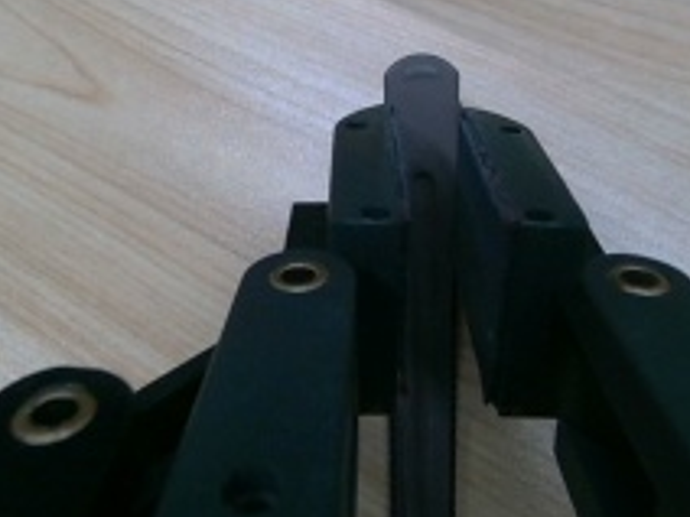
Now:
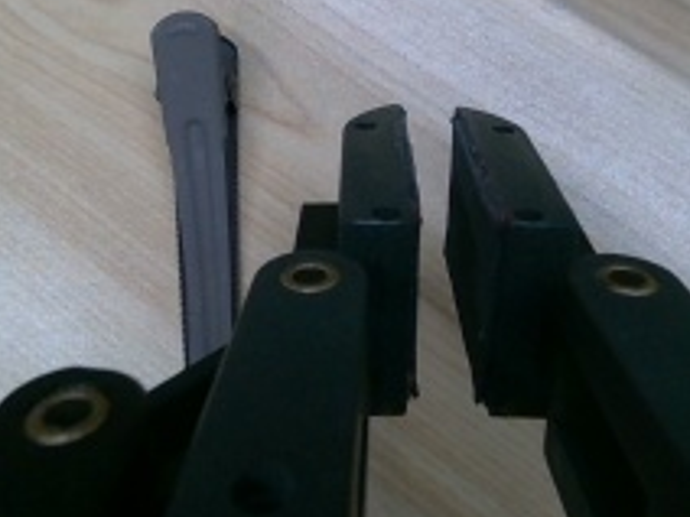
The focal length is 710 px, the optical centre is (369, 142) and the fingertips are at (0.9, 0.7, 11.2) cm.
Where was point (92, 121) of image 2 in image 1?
out of view
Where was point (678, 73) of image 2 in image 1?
[438, 19]
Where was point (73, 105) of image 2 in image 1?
out of view
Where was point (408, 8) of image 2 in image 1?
out of view
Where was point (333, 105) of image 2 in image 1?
[124, 77]
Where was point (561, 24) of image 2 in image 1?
out of view
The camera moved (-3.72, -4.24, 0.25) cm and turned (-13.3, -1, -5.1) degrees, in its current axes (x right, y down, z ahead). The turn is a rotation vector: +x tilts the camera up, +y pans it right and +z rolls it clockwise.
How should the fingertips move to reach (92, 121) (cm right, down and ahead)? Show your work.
In image 1: out of view, so can't triangulate
Depth by eye ≈ 13.3 cm
Right of the camera = (x - centre x) × depth / focal length = (92 - 369) × 13.3 / 710 = -5.2 cm
Down from the camera = (y - centre y) × depth / focal length = (121 - 142) × 13.3 / 710 = -0.4 cm
Offset = (right, down, depth) - fingertips = (-5.2, -0.4, 13.3) - (0.9, 0.7, 11.2) = (-6.1, -1.1, 2.1) cm
If I closed now, would that point be between the fingertips? no
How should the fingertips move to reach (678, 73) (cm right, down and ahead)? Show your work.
In image 1: (438, 19)
Lens distortion: small
Without the rotation = (438, 19) rotated by (13.3, 1, 5.1) degrees = (475, -154)
Disparity in y = -154 - 73 = -227 px
Pixels from centre = -154 - 142 = -296 px
Depth = (focal length × move down - pixels from centre × move ahead) / disparity = (710 × (-4.24) - (-296) × 0.25) / (-227) = (-3010.4 - (-74)) / (-227) = -2936.4 / (-227) = 12.9 cm
Right of the camera = (x - centre x) × depth / focal length = (678 - 369) × 12.9 / 710 = 5.6 cm
Down from the camera = (y - centre y) × depth / focal length = (73 - 142) × 12.9 / 710 = -1.3 cm
Offset = (right, down, depth) - fingertips = (5.6, -1.3, 12.9) - (0.9, 0.7, 11.2) = (4.7, -2.0, 1.7) cm
If I closed now, would that point be between the fingertips? no
